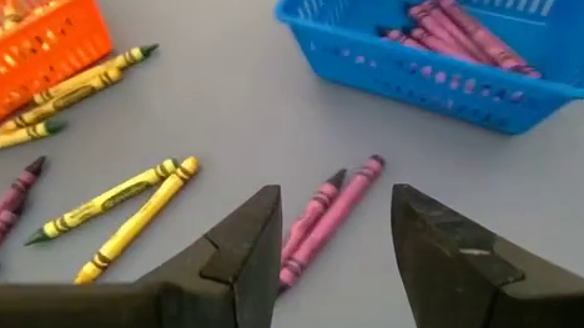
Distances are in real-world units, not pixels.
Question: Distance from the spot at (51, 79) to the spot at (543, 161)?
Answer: It's about 30.7 cm.

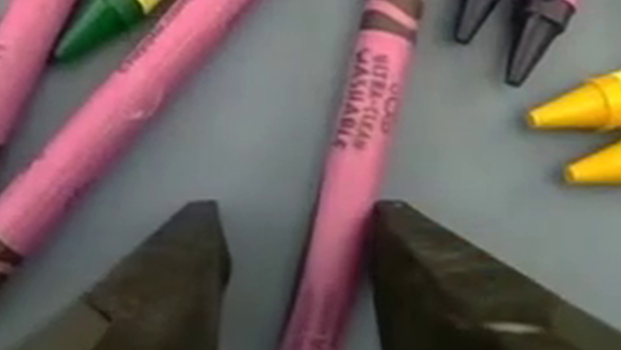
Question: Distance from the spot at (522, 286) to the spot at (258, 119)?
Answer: It's about 4.5 cm.

